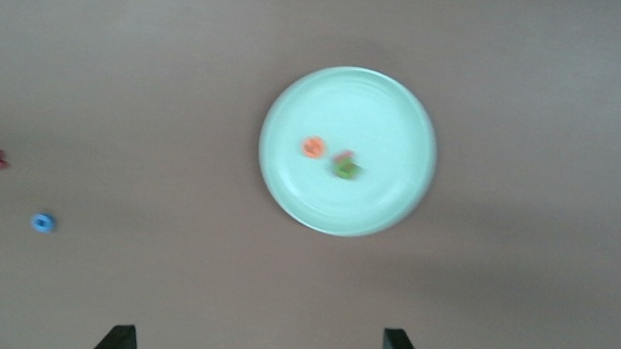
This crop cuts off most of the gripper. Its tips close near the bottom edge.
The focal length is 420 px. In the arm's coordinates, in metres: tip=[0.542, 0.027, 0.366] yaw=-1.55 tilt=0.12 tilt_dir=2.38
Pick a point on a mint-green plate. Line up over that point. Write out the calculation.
Mint-green plate: at (375, 205)
Where the gripper would land: (304, 174)
Error right in the picture ≈ 0.086 m
Error up in the picture ≈ -0.039 m
Picture right, in the arm's axes = (cos(yaw), sin(yaw)) = (cos(-1.55), sin(-1.55)) = (0.021, -1.000)
Picture up, in the arm's axes = (-sin(yaw), cos(yaw)) = (1.000, 0.021)
Move = error right * picture right + error up * picture up = 0.086 * (0.021, -1.000) + (-0.039) * (1.000, 0.021) = (-0.037, -0.087) m
New position = tip + move = (0.542, 0.027) + (-0.037, -0.087) = (0.505, -0.060) m
Distance to move = sqrt((-0.037)^2 + (-0.087)^2) = 0.095 m
Lined up before the move (within 0.02 m)? 0.095 >= 0.02, so no
